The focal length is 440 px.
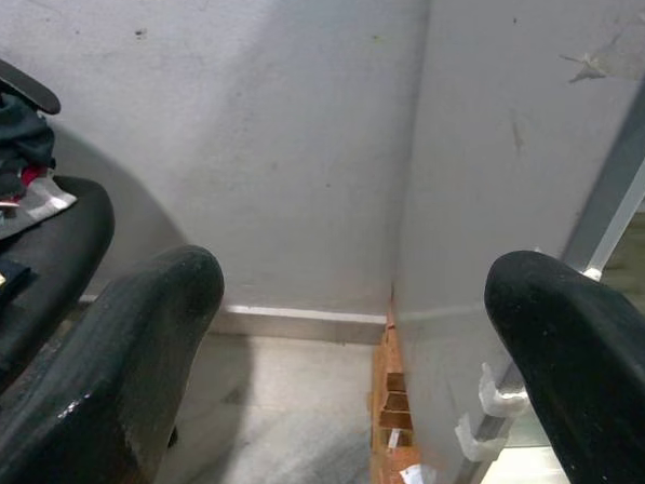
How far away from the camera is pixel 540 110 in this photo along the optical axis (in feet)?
0.829

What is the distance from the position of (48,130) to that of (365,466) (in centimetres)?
74.5

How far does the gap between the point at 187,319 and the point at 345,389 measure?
87.3cm

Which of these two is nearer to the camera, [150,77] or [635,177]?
[635,177]

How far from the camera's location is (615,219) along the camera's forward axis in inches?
8.60

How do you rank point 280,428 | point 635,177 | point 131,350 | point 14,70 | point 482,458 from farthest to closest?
point 280,428 > point 14,70 > point 482,458 > point 635,177 > point 131,350

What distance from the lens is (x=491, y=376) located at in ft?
1.069

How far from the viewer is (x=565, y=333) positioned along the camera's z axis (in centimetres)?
7.4

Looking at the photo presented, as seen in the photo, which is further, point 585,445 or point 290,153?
point 290,153

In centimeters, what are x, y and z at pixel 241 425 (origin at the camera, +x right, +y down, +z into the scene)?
(-15.8, 35.6, 85.6)

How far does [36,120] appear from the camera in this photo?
0.582 meters

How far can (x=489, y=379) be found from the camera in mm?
328

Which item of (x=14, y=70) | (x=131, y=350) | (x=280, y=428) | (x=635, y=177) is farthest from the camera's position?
(x=280, y=428)

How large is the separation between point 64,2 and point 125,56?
3.77 inches

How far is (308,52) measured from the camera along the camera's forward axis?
616mm

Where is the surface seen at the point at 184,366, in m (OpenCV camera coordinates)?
(-0.027, 0.024, 0.085)

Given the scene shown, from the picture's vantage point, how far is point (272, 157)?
72.6 centimetres

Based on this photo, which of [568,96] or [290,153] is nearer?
[568,96]

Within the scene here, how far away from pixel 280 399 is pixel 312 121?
550 mm

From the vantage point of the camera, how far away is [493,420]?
34.9 centimetres

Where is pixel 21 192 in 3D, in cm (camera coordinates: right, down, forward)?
(-38.6, -6.3, 56.6)

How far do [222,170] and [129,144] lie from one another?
0.513 feet

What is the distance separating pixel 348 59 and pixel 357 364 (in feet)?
2.008
